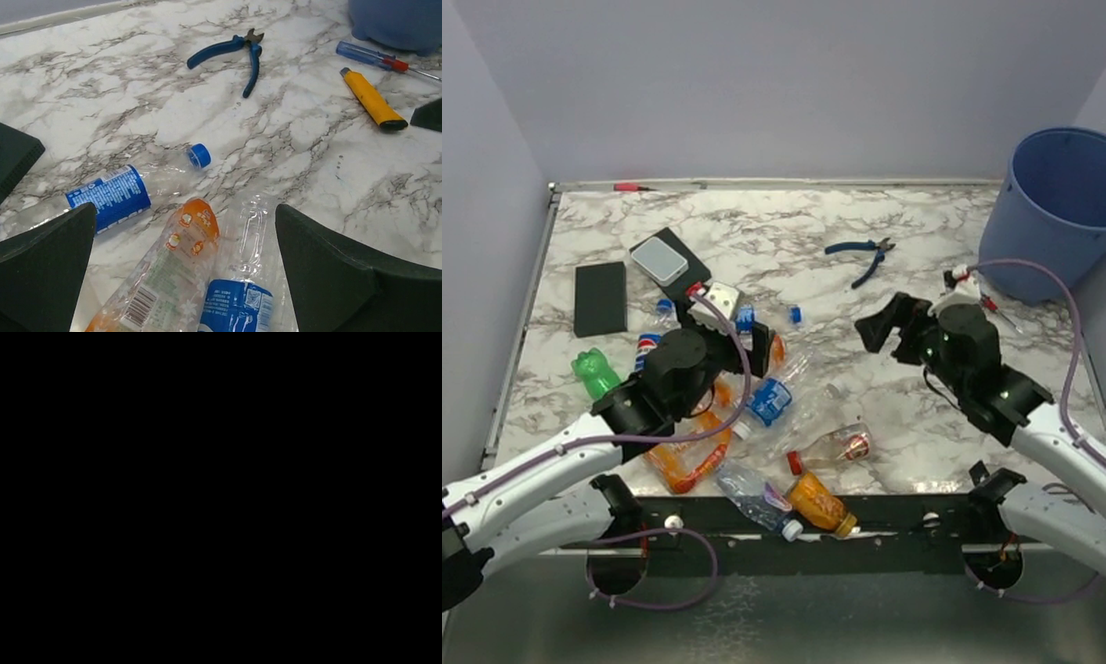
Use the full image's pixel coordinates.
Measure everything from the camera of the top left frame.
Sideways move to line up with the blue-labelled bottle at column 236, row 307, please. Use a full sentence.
The arm's lateral step to align the jaws with the blue-labelled bottle at column 236, row 307 is 4.0 cm to the right.
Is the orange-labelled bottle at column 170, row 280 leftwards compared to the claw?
Yes.
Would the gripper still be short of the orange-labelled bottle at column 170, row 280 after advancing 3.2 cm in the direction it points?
No.
